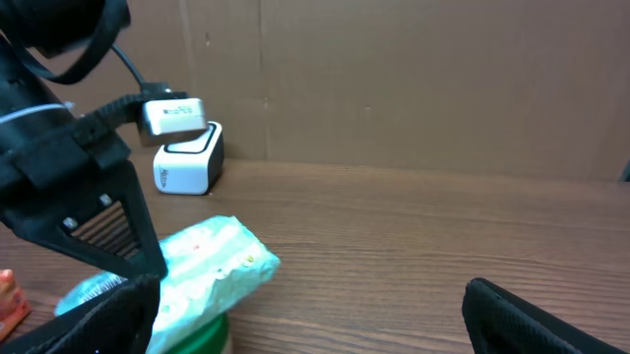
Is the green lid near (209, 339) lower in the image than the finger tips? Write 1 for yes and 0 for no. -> 1
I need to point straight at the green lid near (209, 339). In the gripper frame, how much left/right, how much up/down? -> 2.5 inches left, then 4.0 inches down
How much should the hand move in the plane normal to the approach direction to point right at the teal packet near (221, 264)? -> 2.4 inches left, then 2.8 inches down
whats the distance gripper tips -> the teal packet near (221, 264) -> 5.2 inches
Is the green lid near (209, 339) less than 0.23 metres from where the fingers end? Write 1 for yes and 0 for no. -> 1
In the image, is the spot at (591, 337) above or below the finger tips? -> below
